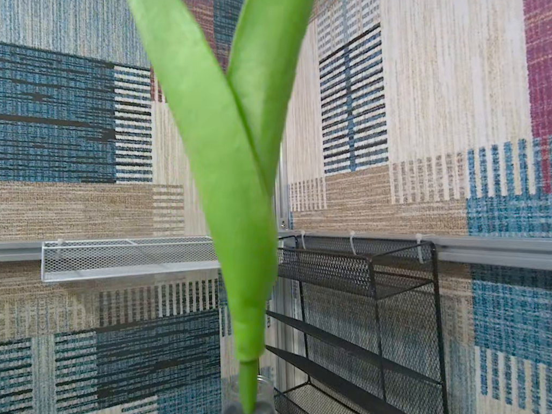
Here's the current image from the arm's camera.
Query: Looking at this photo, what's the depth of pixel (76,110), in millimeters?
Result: 642
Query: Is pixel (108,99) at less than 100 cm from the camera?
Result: Yes
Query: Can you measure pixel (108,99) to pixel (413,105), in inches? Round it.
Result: 21
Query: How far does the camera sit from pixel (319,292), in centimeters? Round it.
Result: 75
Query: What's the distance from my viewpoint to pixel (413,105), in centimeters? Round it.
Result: 58
